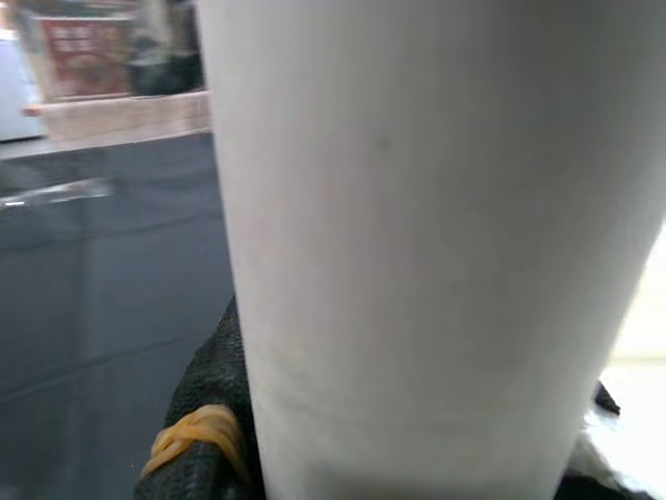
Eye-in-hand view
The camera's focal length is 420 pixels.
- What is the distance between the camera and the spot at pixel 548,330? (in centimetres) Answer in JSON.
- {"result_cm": 4.8}
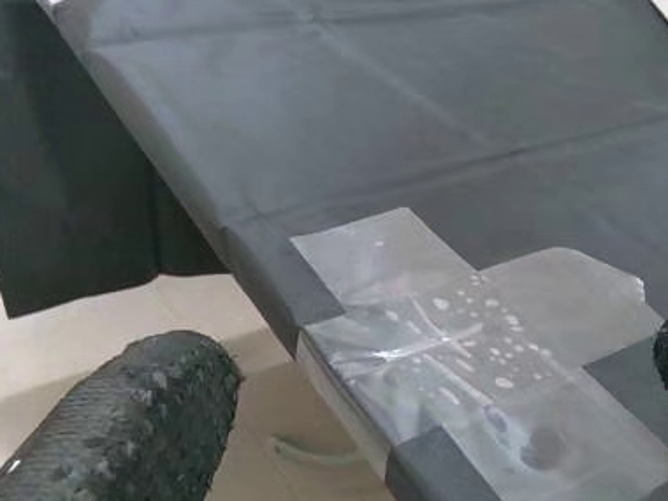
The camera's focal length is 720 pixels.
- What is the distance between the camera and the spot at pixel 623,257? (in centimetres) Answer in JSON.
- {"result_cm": 28.5}
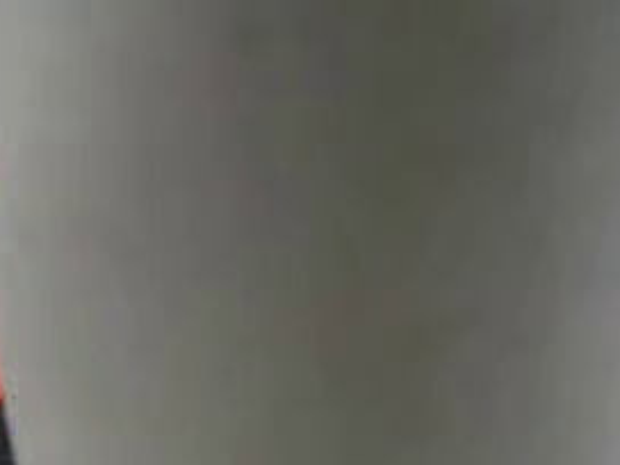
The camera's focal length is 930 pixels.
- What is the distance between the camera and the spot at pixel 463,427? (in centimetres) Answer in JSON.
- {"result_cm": 4.9}
